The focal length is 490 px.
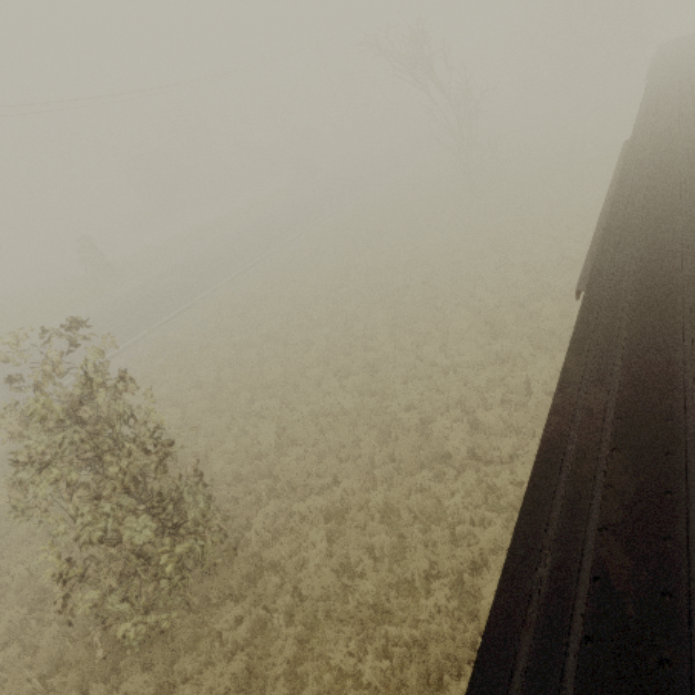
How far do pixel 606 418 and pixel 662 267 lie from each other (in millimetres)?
2577

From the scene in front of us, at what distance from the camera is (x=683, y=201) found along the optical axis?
20.7ft

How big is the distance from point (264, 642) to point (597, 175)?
25.7 metres

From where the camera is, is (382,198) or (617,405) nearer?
(617,405)

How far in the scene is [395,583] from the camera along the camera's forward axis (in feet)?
31.0

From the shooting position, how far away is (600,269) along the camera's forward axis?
19.0 ft

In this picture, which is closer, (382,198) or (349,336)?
(349,336)

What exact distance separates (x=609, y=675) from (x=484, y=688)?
2.02 feet

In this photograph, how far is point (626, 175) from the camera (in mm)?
8394

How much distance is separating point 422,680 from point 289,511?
15.1 ft

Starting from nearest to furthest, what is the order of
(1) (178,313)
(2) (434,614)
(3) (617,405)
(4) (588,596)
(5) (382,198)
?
(4) (588,596), (3) (617,405), (2) (434,614), (1) (178,313), (5) (382,198)

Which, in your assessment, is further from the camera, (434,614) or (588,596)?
(434,614)

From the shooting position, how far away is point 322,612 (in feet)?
30.6

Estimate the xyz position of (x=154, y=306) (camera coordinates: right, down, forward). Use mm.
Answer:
(-9684, -2253, 25630)

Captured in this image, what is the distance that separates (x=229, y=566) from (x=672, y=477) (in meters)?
9.74

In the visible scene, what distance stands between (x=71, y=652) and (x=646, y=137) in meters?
15.4

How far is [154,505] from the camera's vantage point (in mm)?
7845

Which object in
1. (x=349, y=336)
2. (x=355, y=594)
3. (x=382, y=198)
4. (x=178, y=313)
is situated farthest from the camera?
(x=382, y=198)

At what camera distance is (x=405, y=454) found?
38.0 ft
